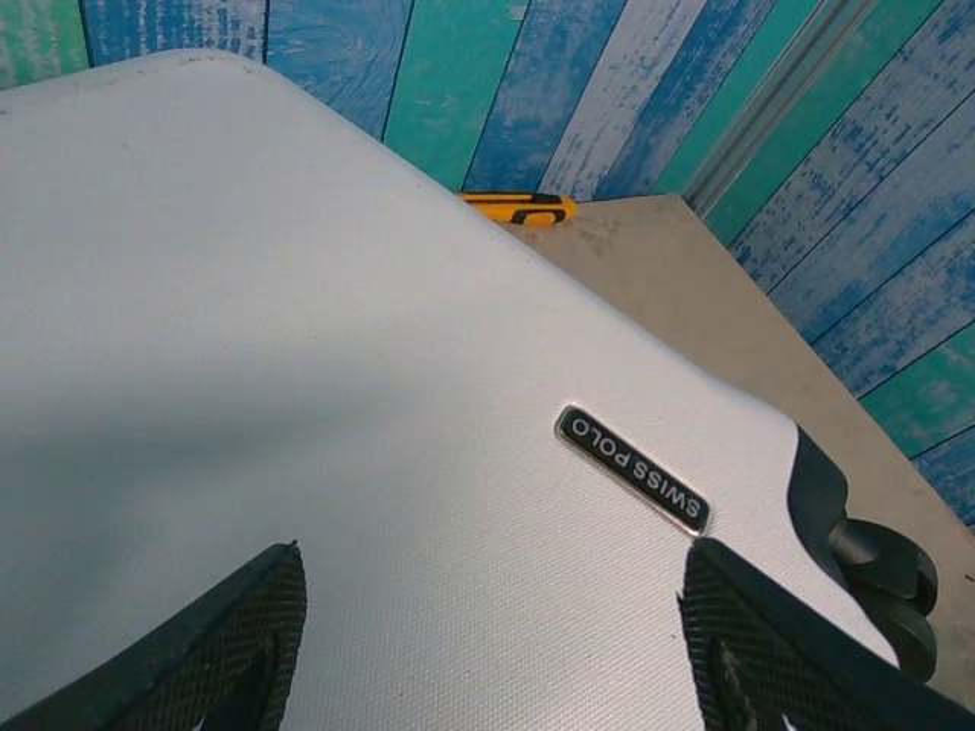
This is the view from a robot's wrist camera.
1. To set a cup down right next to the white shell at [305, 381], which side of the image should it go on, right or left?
left
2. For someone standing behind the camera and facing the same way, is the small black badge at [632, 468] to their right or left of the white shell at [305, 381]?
right
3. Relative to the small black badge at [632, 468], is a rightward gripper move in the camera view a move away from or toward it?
toward
